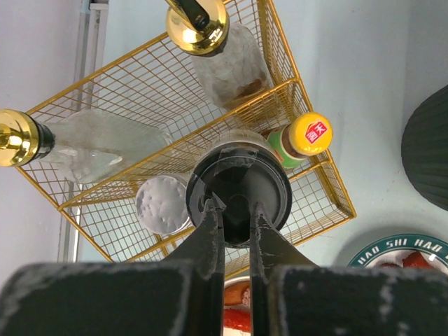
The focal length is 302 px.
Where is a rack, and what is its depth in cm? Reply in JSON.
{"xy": [155, 98], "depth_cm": 47.4}
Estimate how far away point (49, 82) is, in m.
0.487
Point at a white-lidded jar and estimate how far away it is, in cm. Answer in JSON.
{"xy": [163, 203], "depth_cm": 28.6}
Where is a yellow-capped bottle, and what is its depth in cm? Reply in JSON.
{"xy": [309, 133], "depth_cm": 20.5}
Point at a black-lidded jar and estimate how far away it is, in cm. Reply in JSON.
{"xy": [240, 175], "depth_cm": 16.3}
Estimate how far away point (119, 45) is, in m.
0.487
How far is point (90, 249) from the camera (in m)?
0.498
